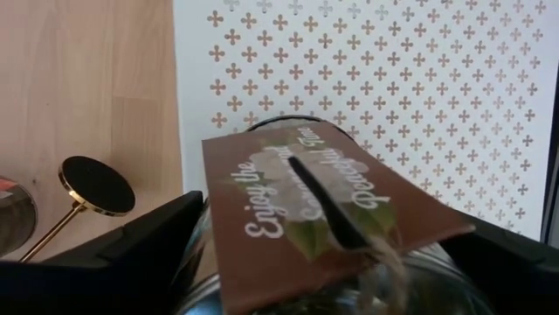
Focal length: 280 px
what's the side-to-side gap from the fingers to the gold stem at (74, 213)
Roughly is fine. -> Estimate: 0.19 meters left.
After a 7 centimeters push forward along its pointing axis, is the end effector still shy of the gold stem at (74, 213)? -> yes
